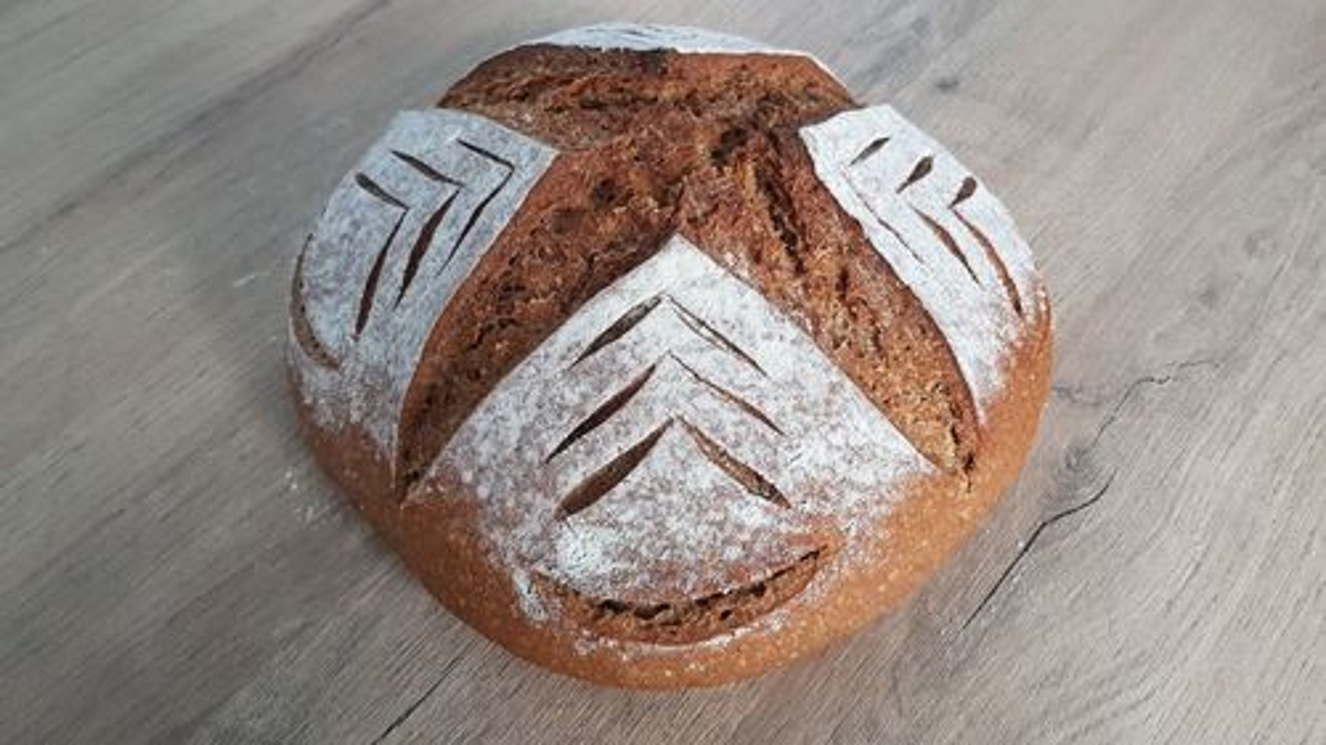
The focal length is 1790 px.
By my estimate, the point at [802, 576] is fifty-five centimetres from the camera.
Between the round loaf of bread and the point at [75, 160], the one that lies farther from the camera is the point at [75, 160].
In this photo, of the point at [221, 237] and the point at [966, 359], the more distant one is the point at [221, 237].
Measured point to point, the point at [75, 160] and the round loaf of bread at [666, 353] are thirty-one centimetres apart.
The segment joining the point at [802, 576] and the point at [221, 237] has a length of twenty-nine centimetres.
